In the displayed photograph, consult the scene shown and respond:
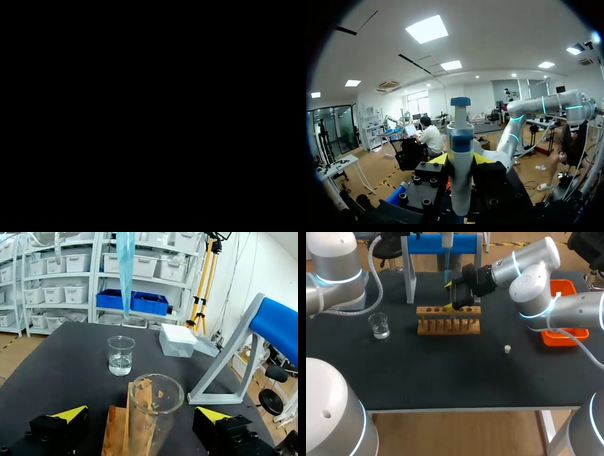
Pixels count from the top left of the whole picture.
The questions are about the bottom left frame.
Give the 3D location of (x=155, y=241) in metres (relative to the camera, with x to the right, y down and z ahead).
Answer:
(0.085, -1.176, 1.399)

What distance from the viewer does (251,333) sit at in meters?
0.232

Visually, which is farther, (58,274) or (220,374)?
(58,274)

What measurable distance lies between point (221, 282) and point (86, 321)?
85.18 inches

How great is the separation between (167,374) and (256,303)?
0.939 ft

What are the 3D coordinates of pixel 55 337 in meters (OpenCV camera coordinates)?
(-0.350, -0.031, 0.474)

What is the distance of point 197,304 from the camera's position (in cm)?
157.3

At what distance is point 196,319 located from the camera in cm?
197.3

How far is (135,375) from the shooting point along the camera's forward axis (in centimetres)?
37.4

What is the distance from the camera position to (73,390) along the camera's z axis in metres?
0.288

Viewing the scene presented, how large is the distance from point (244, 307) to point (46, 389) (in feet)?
9.758

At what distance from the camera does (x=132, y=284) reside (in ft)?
6.865

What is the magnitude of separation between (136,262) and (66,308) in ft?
4.282

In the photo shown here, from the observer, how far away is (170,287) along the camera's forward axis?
2127 millimetres

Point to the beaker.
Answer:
(120, 356)

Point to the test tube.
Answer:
(150,420)

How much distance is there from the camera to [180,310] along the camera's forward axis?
2.096 metres

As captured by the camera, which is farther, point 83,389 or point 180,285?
point 180,285

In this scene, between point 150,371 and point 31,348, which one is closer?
point 150,371
